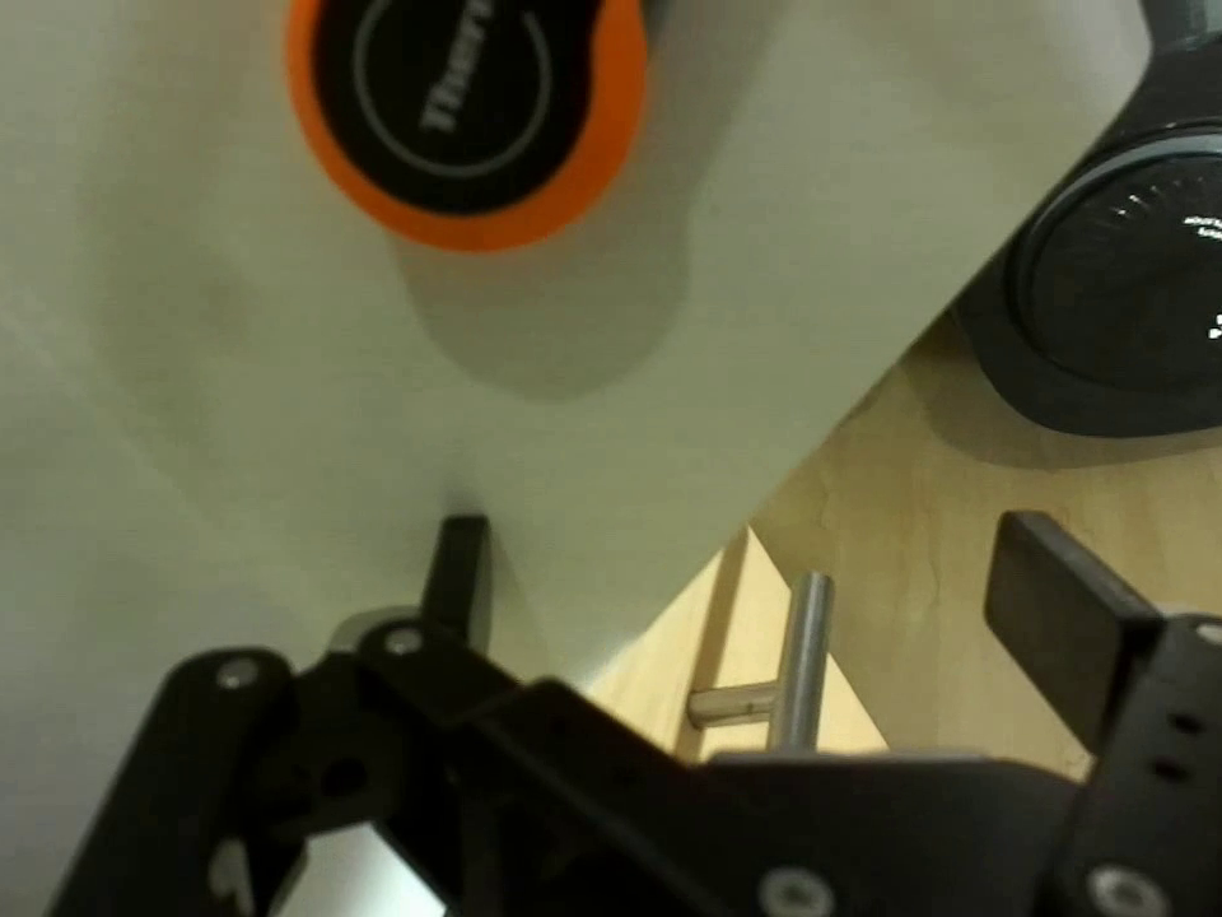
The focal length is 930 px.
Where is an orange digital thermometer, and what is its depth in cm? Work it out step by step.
Pixel: (466, 97)
Edges: (302, 126), (637, 126)
Apparent size = 637 − 302 = 335 px
Physical size ≈ 3.9 cm
Distance = focal length × physical size / apparent size = 930 × 3.9 / 335 = 10.8 cm
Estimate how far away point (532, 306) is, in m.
0.136
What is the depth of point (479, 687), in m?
0.104
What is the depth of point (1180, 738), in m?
0.090
